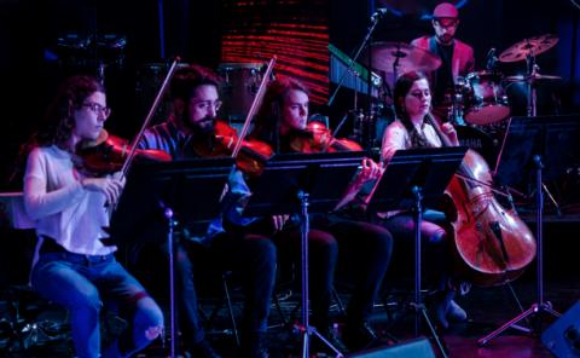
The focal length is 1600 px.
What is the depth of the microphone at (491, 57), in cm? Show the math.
Opposite edges: (492, 47), (491, 71)
Actual span across the line of sight: about 24.3 cm
Span in the image = sqrt((492 - 491)^2 + (71 - 47)^2) = 24 px
Distance = focal length * actual span / span in the image = 1600 * 24.3 / 24 = 1620.0 cm
